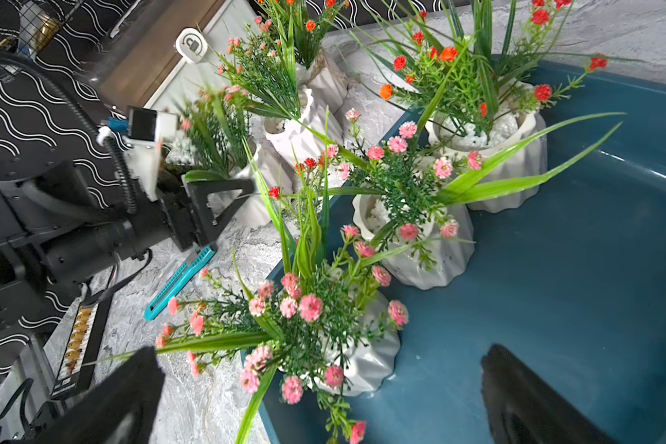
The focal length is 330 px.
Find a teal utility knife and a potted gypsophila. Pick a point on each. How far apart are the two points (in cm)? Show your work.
Teal utility knife: pixel (158, 303), depth ≈ 48.6 cm
Potted gypsophila: pixel (316, 327), depth ≈ 18.5 cm
Gap across the image ≈ 26.1 cm
Depth gap = 48.6 − 18.5 = 30.1 cm
Straight-line distance = √(gap across the image² + depth gap²) = √(26.1² + 30.1²) = 39.8 cm
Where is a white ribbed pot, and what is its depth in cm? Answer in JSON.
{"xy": [369, 360], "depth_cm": 26.1}
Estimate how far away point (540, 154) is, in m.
0.262
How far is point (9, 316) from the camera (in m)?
0.294
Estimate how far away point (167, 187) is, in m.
0.369
